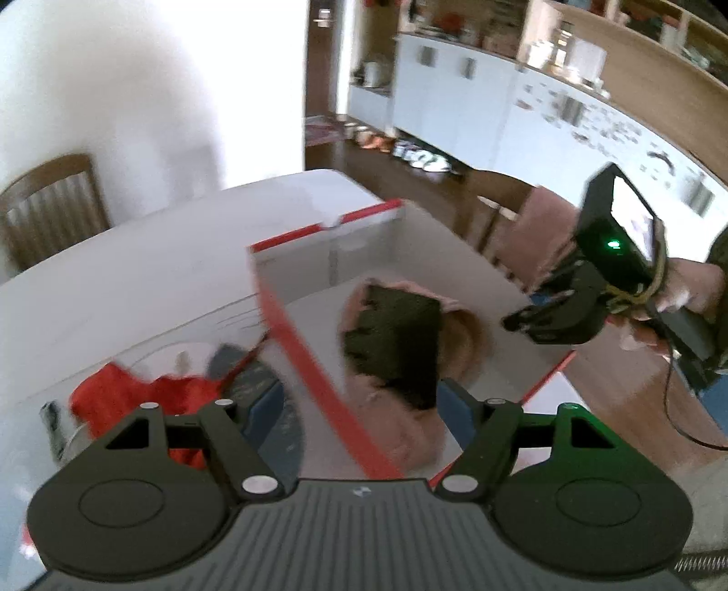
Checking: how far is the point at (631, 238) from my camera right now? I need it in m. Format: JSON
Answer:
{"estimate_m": 0.155}
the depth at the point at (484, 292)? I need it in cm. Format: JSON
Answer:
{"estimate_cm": 35.9}
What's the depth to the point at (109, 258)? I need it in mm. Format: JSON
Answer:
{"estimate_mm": 459}
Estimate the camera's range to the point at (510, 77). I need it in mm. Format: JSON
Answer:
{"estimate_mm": 1490}
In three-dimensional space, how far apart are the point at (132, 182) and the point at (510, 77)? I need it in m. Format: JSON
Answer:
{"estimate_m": 1.957}
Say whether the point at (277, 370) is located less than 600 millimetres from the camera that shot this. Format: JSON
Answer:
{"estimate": true}
